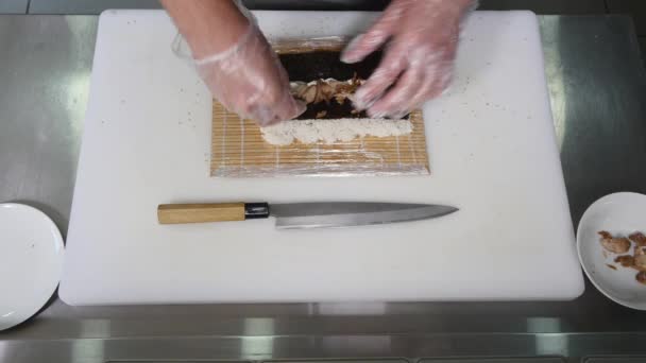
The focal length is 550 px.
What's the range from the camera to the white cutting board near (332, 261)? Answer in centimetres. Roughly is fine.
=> Approximately 67 cm
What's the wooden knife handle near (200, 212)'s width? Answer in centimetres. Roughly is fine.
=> Approximately 2 cm
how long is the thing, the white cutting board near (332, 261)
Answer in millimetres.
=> Approximately 613 mm
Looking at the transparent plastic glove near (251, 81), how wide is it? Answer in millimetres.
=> Approximately 109 mm
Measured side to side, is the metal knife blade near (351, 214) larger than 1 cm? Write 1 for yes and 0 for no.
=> 1
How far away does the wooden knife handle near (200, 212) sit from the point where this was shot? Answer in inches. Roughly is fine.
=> Approximately 26 in
